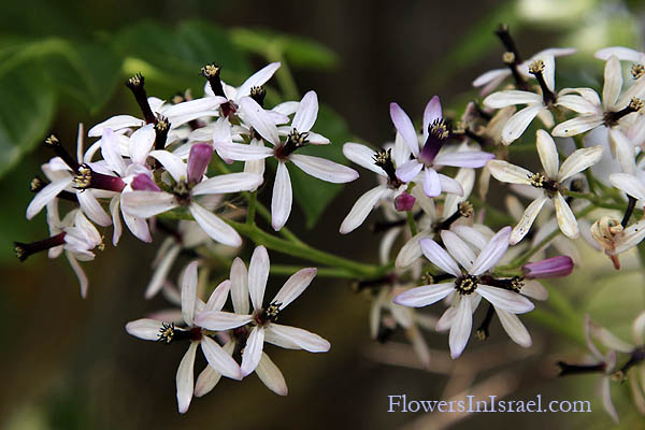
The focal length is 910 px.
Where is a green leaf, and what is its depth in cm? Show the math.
Pixel: (311, 185)
Endpoints: (306, 227), (334, 112)
Span in the image = √((334 − 306)² + (227 − 112)²) = 118 px
Actual span ≈ 2.0 cm
Depth = focal length × actual span ÷ span in the image = 910 × 2.0 ÷ 118 = 15.4 cm
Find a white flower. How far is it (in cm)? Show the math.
Pixel: (190, 335)
Endpoints: (186, 267), (187, 410)
Span in the image = √((187 − 186)² + (410 − 267)²) = 143 px
Actual span ≈ 2.0 cm
Depth = focal length × actual span ÷ span in the image = 910 × 2.0 ÷ 143 = 12.7 cm
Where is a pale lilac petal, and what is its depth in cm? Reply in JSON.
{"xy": [186, 378], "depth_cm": 12.4}
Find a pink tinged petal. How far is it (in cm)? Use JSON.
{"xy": [228, 184], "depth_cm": 11.9}
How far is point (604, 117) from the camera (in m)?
0.131
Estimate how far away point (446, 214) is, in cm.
13.2
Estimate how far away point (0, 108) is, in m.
0.161
